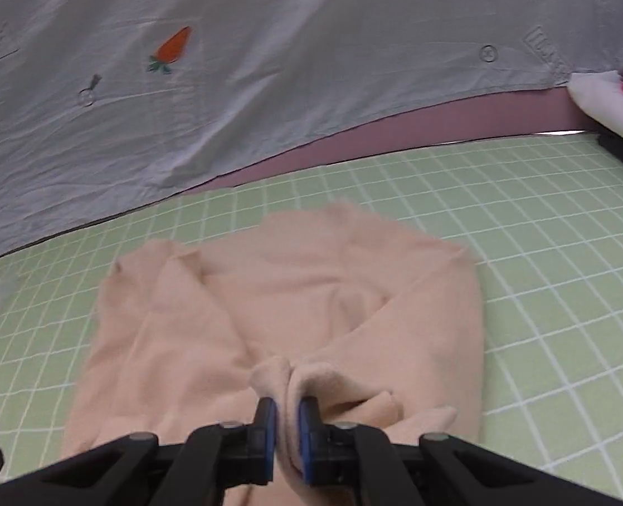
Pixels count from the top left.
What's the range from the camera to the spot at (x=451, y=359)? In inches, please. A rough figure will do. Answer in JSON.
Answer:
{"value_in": 9}
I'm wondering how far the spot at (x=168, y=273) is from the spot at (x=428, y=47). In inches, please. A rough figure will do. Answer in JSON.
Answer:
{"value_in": 18}
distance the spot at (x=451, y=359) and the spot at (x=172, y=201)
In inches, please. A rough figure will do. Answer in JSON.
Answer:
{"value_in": 18}
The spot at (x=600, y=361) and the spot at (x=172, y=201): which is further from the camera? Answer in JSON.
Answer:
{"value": "spot at (x=172, y=201)"}
